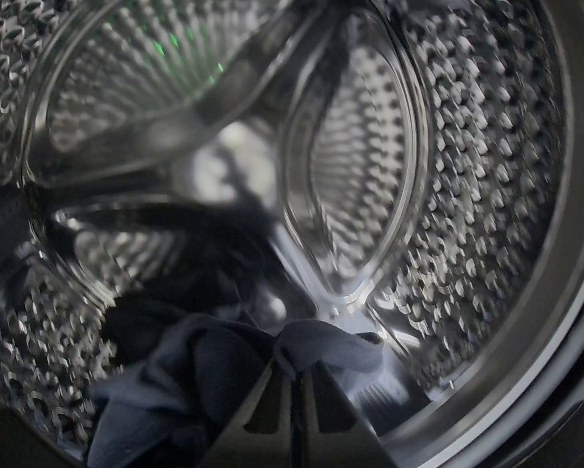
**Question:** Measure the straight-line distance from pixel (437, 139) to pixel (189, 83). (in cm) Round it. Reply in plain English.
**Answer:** The real-world distance between pixel (437, 139) and pixel (189, 83) is approximately 29 cm.

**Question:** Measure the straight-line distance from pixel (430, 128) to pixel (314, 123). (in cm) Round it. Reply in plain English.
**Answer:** The real-world distance between pixel (430, 128) and pixel (314, 123) is approximately 17 cm.

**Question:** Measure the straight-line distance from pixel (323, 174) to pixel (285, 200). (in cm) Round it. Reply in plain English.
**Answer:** The real-world distance between pixel (323, 174) and pixel (285, 200) is approximately 5 cm.

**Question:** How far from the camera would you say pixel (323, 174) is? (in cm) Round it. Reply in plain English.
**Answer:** Pixel (323, 174) is at a depth of 22 cm.

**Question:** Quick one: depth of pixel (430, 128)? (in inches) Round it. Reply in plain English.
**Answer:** The depth of pixel (430, 128) is 9 in.

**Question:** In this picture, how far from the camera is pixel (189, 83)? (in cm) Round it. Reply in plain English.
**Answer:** The distance between the lens and pixel (189, 83) is 15 cm.

